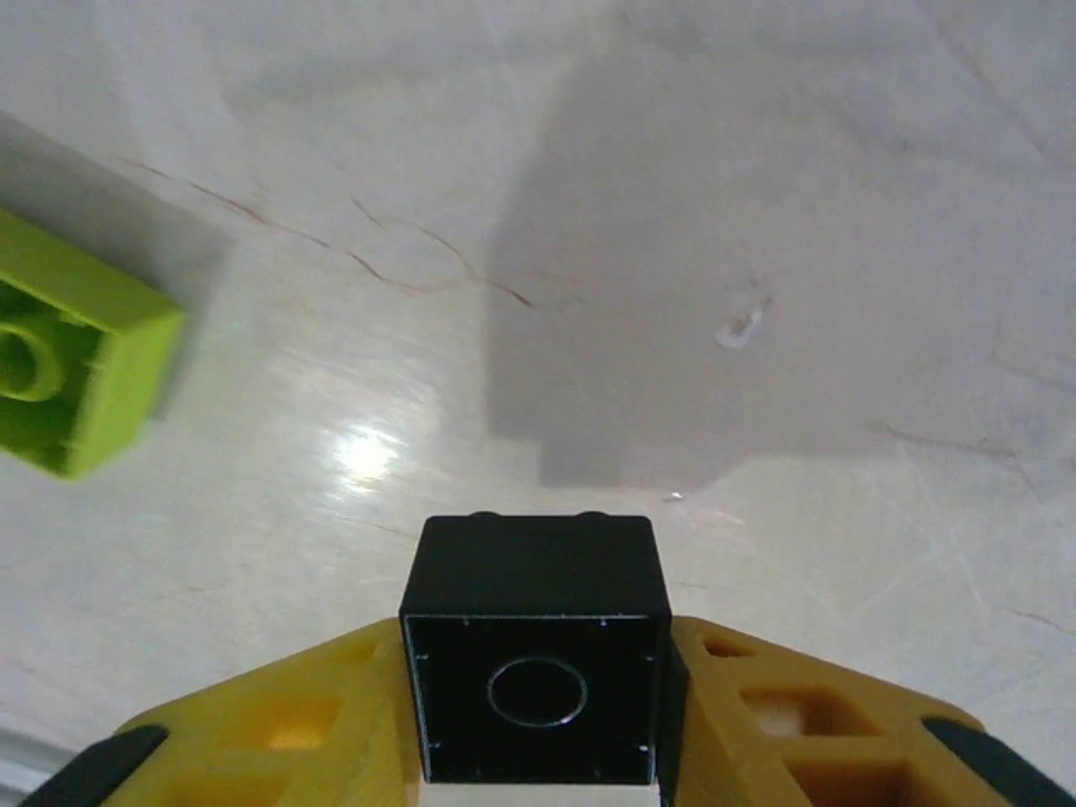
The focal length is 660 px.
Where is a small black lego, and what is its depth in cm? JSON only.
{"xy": [535, 664], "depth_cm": 8.6}
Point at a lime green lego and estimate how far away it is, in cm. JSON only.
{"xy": [68, 362], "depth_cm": 11.3}
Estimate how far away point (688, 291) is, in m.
0.115
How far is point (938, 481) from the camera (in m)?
0.124
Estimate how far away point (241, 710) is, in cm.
6.6
